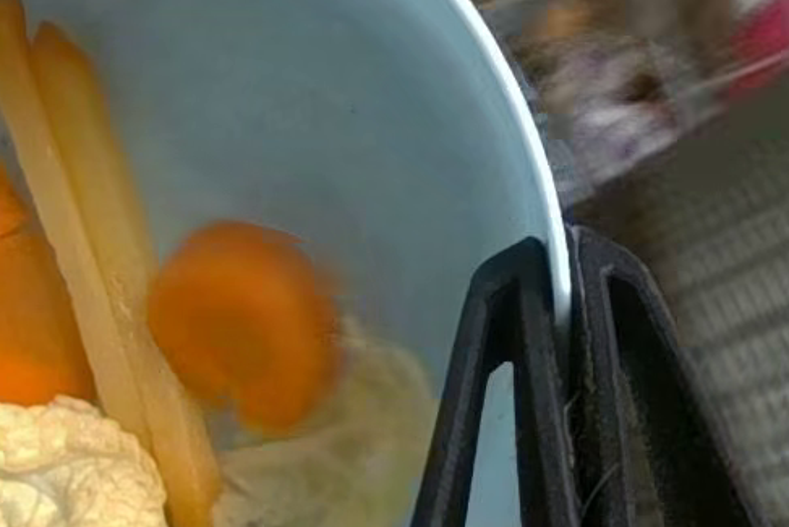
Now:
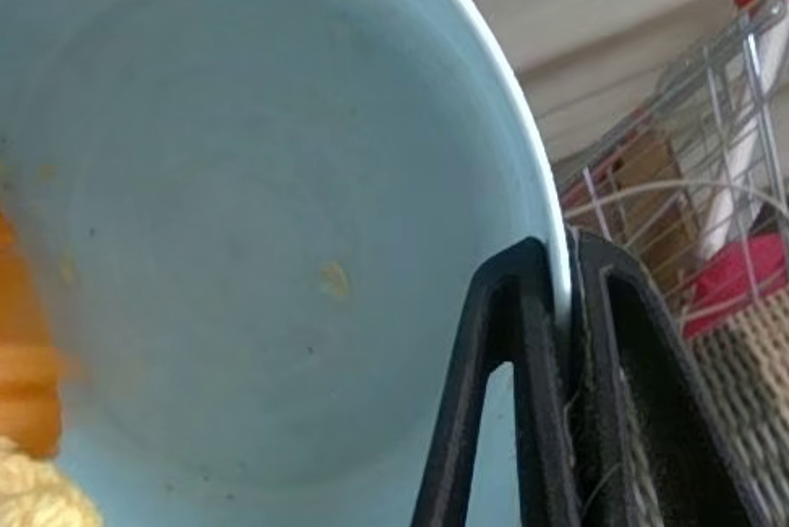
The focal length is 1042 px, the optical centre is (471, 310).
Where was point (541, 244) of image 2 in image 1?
on the gripper
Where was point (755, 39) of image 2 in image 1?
out of view
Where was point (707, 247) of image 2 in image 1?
out of view
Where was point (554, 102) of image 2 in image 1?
out of view
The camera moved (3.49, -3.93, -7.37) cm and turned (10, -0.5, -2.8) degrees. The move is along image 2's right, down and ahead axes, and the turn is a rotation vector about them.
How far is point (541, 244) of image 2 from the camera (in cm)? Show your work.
Match in image 1: it moves with the camera, so can't triangulate
Estimated depth ~ 12.9 cm
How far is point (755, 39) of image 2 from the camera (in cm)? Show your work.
Match in image 1: out of view, so can't triangulate
Estimated depth ~ 99.6 cm
